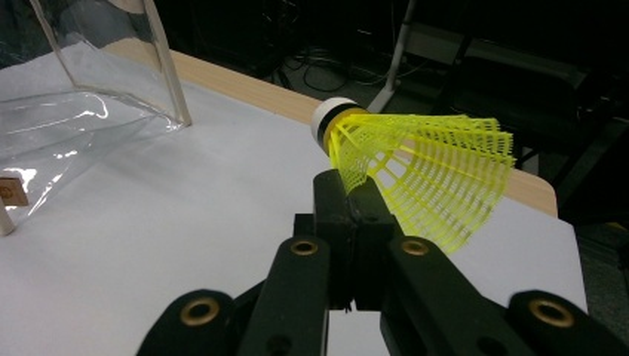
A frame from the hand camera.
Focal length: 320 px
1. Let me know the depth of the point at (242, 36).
~1.643 metres
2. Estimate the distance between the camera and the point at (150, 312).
~0.261 metres
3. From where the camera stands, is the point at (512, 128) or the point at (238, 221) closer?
the point at (238, 221)
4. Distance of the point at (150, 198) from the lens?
~0.341 metres
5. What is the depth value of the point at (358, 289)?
~0.082 metres
